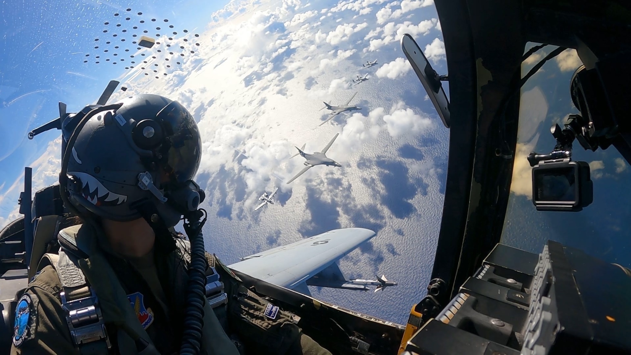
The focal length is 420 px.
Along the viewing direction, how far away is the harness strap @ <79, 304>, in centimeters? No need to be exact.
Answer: The harness strap @ <79, 304> sits about 73 cm away.
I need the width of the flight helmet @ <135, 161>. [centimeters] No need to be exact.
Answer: The flight helmet @ <135, 161>: about 26 cm.
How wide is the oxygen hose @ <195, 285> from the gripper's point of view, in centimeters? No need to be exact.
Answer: I'd say 4 cm.
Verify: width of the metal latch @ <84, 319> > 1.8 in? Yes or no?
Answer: Yes
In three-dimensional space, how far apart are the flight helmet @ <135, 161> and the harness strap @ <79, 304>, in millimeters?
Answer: About 293 mm apart.
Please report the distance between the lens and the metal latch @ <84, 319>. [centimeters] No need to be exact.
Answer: 72 cm, roughly.
